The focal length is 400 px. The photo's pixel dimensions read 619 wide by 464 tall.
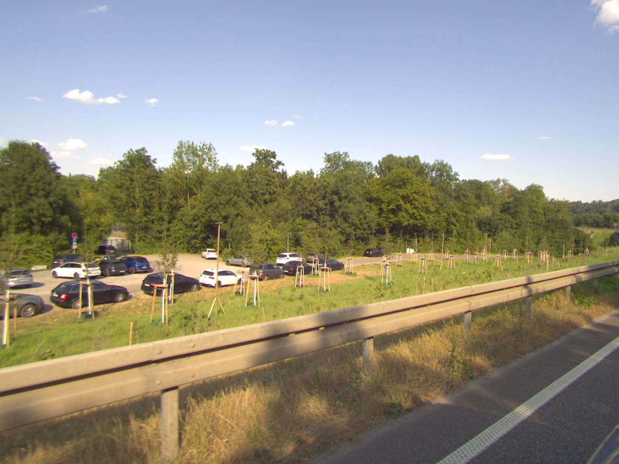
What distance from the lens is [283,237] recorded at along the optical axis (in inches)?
2137

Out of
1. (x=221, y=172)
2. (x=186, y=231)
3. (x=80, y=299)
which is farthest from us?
(x=186, y=231)

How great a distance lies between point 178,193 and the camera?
67.7 metres

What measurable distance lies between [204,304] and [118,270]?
1796 cm

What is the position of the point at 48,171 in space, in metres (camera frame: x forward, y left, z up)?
(44.40, 29.18, 6.51)

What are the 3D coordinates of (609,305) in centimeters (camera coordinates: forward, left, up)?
(765, -575, -136)

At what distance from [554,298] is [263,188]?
60409 millimetres

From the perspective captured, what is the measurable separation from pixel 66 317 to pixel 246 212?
36940mm

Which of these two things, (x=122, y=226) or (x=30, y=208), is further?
(x=122, y=226)

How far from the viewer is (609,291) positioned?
900 cm

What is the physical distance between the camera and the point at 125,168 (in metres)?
59.6

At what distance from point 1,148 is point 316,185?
39.6 meters

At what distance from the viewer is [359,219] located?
2696 inches

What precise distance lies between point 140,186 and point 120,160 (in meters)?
5.01

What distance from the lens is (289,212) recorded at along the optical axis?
6133cm

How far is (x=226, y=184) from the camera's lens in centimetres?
5842

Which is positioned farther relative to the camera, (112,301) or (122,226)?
(122,226)

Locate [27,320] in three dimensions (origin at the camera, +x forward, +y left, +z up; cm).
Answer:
(2074, 1469, -443)

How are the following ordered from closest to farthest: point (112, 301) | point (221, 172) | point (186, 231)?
point (112, 301), point (221, 172), point (186, 231)

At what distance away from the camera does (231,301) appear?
27.6 meters

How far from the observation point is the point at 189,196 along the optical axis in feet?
218

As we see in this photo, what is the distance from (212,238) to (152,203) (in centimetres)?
1687

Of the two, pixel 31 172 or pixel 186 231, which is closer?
pixel 31 172
